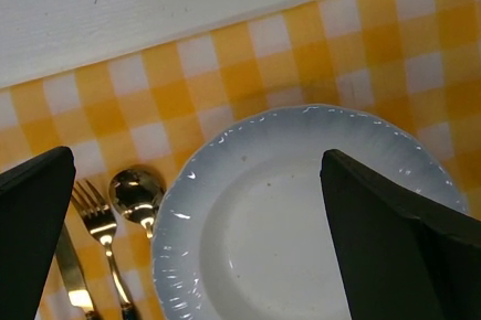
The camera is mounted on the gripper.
fingertip-to-white plate at (291, 249) lateral offset:
Right: 63 mm
approach-axis distance from the gripper tips to the white plate at (291, 249):
39 mm
